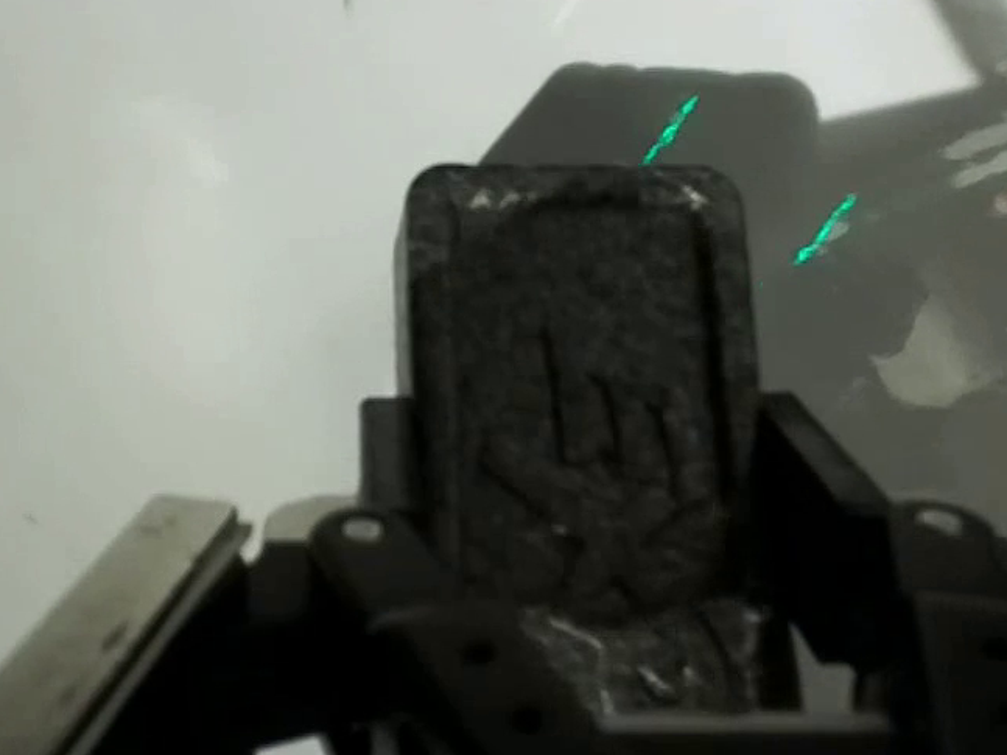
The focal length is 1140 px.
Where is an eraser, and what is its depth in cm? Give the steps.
Pixel: (581, 318)
Edge pixels: (579, 165), (579, 621)
Size in the image = 621 - 165 = 456 px
Physical size ~ 6.4 cm
Depth = focal length * physical size / size in the image = 1140 * 6.4 / 456 = 16.0 cm
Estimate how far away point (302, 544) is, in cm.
12.6
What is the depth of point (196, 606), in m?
0.11
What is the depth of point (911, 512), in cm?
12.9
